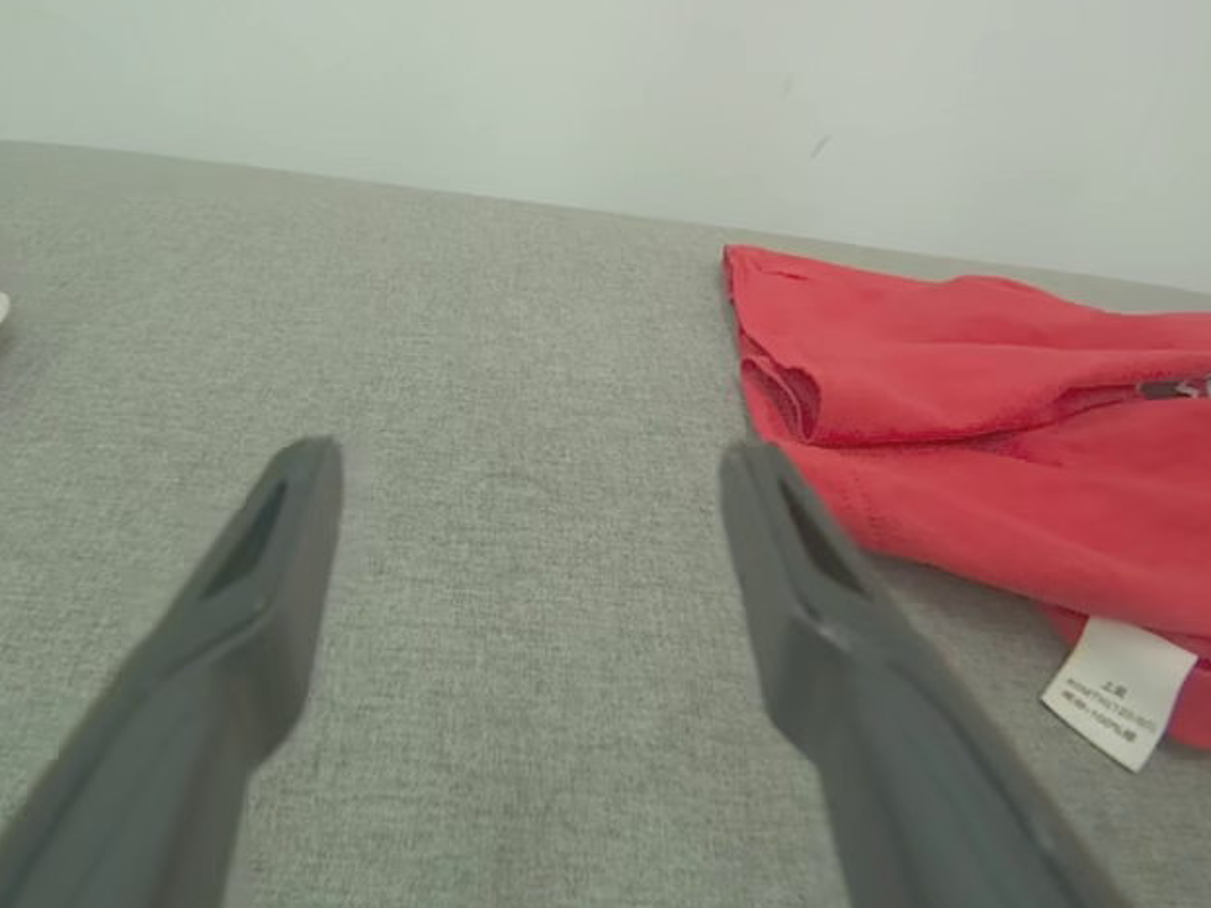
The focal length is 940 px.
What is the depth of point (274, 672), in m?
0.081
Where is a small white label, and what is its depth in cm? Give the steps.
Location: (1116, 686)
Endpoints: (1088, 739), (1153, 632)
Size in the image = sqrt((1153 - 1088)^2 + (739 - 632)^2) = 125 px
Actual size ≈ 3.1 cm
Depth = focal length * actual size / size in the image = 940 * 3.1 / 125 = 23.3 cm
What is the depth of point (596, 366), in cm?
32.0
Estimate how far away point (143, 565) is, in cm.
22.8
